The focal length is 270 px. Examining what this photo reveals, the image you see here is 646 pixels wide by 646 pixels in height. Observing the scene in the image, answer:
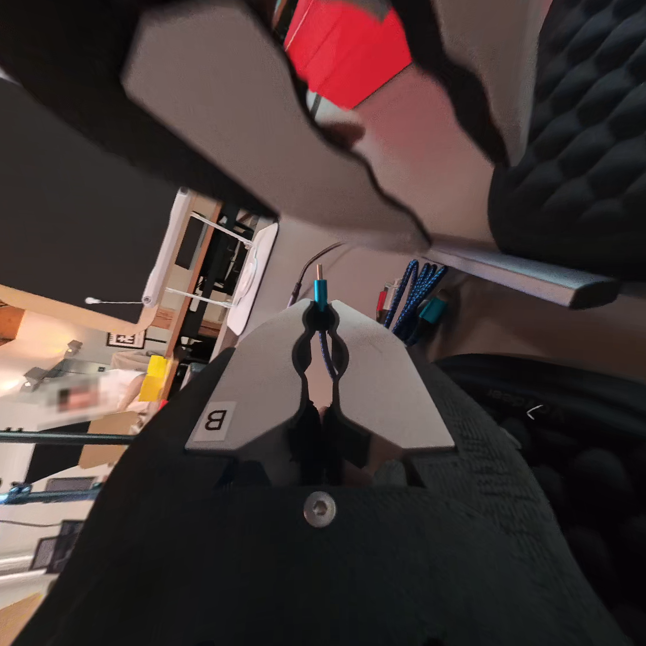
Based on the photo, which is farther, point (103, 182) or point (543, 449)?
point (103, 182)

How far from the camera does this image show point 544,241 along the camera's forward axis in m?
0.110

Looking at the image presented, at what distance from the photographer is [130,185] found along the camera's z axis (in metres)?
0.437

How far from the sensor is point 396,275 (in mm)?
201

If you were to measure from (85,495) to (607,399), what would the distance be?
0.978 m

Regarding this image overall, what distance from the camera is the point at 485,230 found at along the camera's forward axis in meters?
0.151

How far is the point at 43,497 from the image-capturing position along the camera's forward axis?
633 mm

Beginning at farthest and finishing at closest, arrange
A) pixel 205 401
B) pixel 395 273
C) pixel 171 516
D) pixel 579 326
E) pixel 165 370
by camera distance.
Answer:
pixel 165 370 > pixel 395 273 > pixel 579 326 > pixel 205 401 > pixel 171 516

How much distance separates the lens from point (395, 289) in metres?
0.179

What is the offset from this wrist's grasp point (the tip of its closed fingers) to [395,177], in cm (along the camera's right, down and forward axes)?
(6.4, -11.7, 9.2)

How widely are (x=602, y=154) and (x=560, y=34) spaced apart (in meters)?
0.075

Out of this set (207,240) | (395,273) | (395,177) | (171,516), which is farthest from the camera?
(207,240)

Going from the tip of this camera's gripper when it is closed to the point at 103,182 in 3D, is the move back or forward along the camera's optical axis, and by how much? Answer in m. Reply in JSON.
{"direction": "forward", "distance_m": 0.285}

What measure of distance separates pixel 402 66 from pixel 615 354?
319 mm

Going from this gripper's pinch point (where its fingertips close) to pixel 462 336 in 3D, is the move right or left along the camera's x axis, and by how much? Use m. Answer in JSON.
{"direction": "right", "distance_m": 0.076}

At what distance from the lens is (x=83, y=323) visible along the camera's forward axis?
454 millimetres

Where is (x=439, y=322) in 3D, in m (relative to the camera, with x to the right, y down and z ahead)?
(0.068, 0.000, 0.159)

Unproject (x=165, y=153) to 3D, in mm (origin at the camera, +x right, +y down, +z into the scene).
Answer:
(-37, -40, 64)

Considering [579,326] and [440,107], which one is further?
[440,107]

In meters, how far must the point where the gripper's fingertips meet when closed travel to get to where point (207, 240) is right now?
1.666

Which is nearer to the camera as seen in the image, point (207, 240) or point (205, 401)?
point (205, 401)

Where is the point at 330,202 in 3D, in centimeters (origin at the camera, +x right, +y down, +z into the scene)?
(0.2, -3.4, 7.6)

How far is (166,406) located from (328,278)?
23.1 centimetres

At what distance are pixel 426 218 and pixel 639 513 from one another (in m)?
0.173

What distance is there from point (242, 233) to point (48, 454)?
178.3cm

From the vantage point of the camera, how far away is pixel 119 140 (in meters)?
0.061

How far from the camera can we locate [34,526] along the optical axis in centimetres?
386.2
